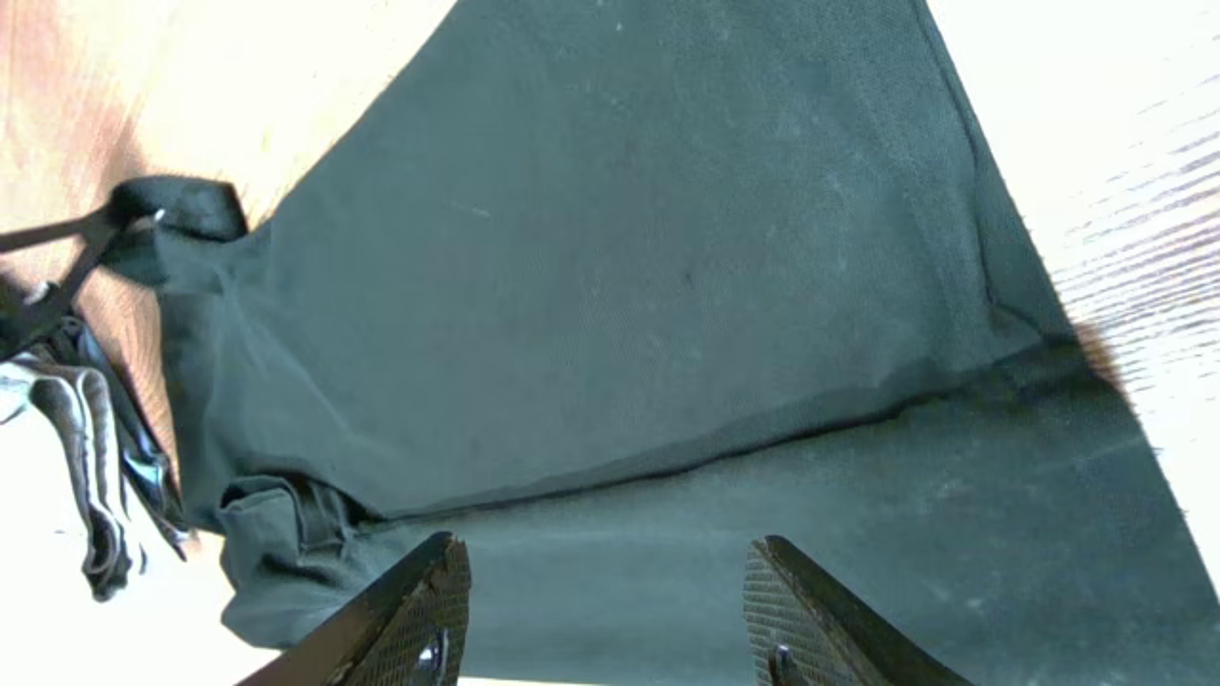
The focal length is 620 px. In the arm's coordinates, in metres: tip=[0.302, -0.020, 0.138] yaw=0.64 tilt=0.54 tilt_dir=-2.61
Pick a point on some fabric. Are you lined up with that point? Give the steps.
Fabric: pixel (633, 322)
Where the gripper would land: (824, 310)
Gap right in the picture: about -0.075 m
Gap up in the picture: about -0.018 m
Picture right, in the arm's axes = (cos(yaw), sin(yaw)) = (cos(0.64), sin(0.64)) = (0.802, 0.597)
Picture up, in the arm's axes = (-sin(yaw), cos(yaw)) = (-0.597, 0.802)
Move = gap right * picture right + gap up * picture up = -0.075 * (0.802, 0.597) + (-0.018) * (-0.597, 0.802) = (-0.049, -0.059) m
Goal = tip + move = (0.302, -0.020) + (-0.049, -0.059) = (0.253, -0.079) m
Distance to move = sqrt((-0.049)^2 + (-0.059)^2) = 0.077 m
Lined up (within 0.02 m)? 0.077 >= 0.02, so no
